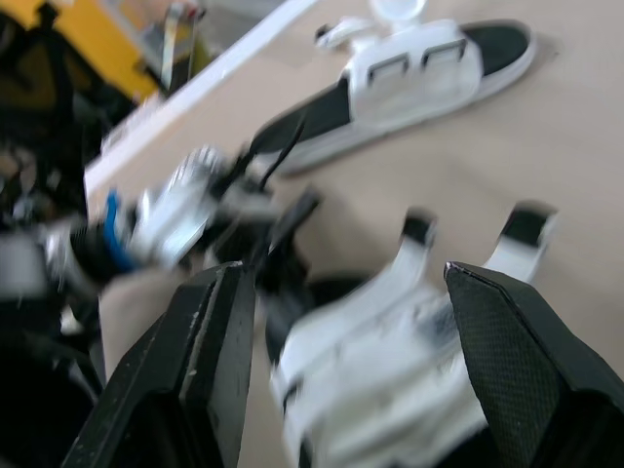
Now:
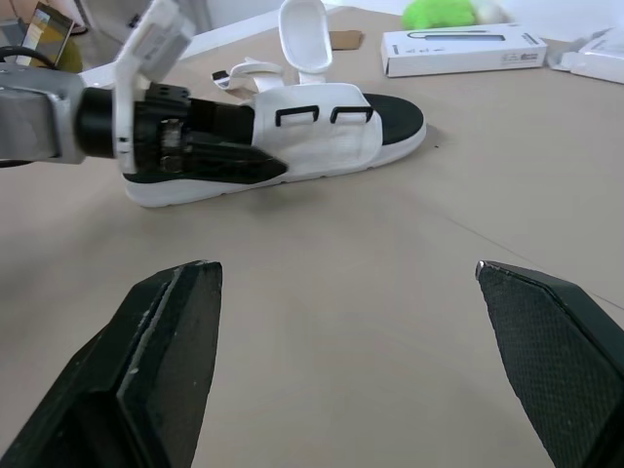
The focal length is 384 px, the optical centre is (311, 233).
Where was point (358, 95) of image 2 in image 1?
[452, 29]
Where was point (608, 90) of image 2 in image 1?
out of view
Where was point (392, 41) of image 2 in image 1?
out of view
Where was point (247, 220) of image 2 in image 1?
[362, 175]
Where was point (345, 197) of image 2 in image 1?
[452, 137]
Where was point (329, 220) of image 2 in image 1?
[437, 163]
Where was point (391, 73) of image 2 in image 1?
out of view
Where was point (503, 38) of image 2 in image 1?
out of view
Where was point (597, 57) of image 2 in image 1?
out of view
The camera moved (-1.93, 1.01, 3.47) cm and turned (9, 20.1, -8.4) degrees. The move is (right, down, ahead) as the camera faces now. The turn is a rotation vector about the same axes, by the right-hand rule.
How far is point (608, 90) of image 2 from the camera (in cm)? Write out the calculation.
Same point in image 1: out of view, so can't triangulate
Depth ≈ 38.4 cm
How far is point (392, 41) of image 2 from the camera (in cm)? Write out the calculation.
Same point in image 1: out of view, so can't triangulate
Depth ≈ 50.4 cm
